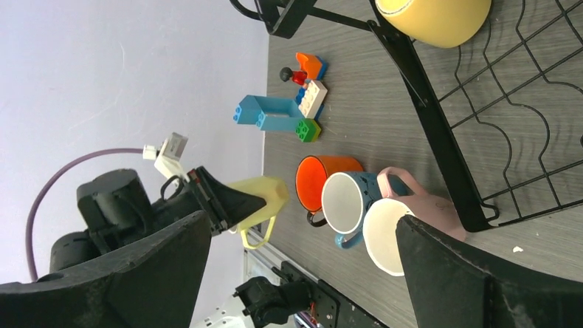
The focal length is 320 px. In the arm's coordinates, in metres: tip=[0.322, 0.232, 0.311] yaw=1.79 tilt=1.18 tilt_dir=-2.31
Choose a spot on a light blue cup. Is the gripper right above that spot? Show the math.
Light blue cup: pixel (348, 197)
Spot straight below the gripper: (534, 197)
Offset right in the image ≈ -0.208 m
Offset up in the image ≈ -0.009 m
Image right, in the arm's axes = (cos(yaw), sin(yaw)) = (cos(1.79), sin(1.79)) = (-0.217, 0.976)
Image up, in the arm's axes = (-sin(yaw), cos(yaw)) = (-0.976, -0.217)
Move = offset right × image right + offset up × image up = -0.208 × (-0.217, 0.976) + (-0.009) × (-0.976, -0.217) = (0.054, -0.201) m
Target = tip + move = (0.322, 0.232) + (0.054, -0.201) = (0.376, 0.031) m
Length of the move = √(0.054² + (-0.201)²) = 0.208 m
Lined up (within 0.02 m)? 0.208 ≥ 0.02, so no
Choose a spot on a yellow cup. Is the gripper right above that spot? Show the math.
Yellow cup: pixel (263, 186)
Spot straight below the gripper: (534, 197)
Offset right in the image ≈ -0.357 m
Offset up in the image ≈ 0.004 m
Image right, in the arm's axes = (cos(yaw), sin(yaw)) = (cos(1.79), sin(1.79)) = (-0.217, 0.976)
Image up, in the arm's axes = (-sin(yaw), cos(yaw)) = (-0.976, -0.217)
Move = offset right × image right + offset up × image up = -0.357 × (-0.217, 0.976) + 0.004 × (-0.976, -0.217) = (0.074, -0.349) m
Target = tip + move = (0.322, 0.232) + (0.074, -0.349) = (0.396, -0.117) m
Length of the move = √(0.074² + (-0.349)²) = 0.357 m
Lined up (within 0.02 m)? 0.357 ≥ 0.02, so no
